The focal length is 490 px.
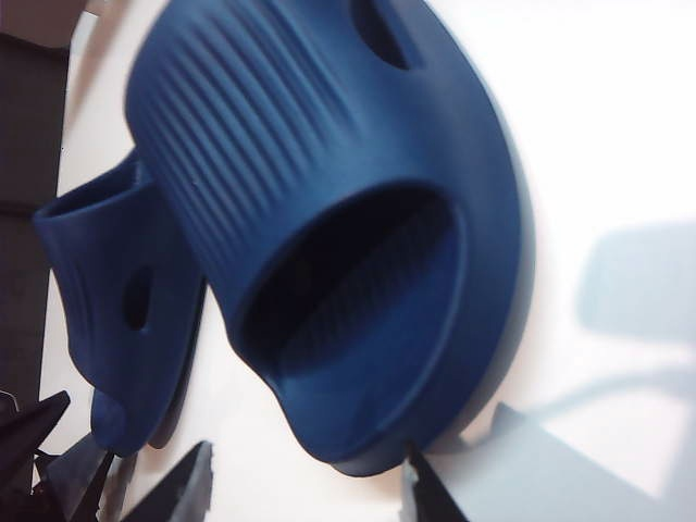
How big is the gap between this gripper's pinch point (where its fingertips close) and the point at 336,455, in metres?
0.04

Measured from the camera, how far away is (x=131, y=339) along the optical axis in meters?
0.27

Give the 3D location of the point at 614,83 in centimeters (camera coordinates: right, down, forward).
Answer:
(6.4, -4.3, 12.2)

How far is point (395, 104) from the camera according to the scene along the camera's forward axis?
4.85 inches

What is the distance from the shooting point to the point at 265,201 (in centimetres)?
13.4

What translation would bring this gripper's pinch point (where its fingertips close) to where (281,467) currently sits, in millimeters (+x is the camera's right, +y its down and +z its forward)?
(-21, 49, 109)

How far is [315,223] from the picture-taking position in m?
0.13

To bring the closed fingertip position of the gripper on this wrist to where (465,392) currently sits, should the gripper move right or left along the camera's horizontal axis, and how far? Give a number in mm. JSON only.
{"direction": "right", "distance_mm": 37}

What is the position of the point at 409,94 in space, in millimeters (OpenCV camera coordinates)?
(14, -42, 126)

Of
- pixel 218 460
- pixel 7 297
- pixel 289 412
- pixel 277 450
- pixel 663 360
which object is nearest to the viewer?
pixel 663 360

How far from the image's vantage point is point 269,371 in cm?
16.8

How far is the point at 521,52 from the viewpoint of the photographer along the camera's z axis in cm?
14.4

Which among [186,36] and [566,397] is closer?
[566,397]

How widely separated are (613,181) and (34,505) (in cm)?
38.5

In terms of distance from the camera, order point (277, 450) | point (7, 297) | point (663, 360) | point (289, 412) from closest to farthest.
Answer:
point (663, 360), point (289, 412), point (277, 450), point (7, 297)

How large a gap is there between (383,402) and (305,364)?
42 mm

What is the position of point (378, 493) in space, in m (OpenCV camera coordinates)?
(0.008, 0.076, 0.161)

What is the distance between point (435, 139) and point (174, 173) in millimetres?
84

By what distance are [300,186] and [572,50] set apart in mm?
80

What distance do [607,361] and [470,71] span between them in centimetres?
9.0

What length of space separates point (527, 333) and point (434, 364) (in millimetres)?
29

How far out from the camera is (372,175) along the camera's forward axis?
0.12 m

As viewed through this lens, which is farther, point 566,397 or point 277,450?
point 277,450

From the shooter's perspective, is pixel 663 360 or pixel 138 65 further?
pixel 138 65

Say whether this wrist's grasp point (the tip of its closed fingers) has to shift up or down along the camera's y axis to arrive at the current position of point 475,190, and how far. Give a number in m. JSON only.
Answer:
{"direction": "up", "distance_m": 0.054}

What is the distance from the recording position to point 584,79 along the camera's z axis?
12.8 cm

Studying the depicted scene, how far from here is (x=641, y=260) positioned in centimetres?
11.1
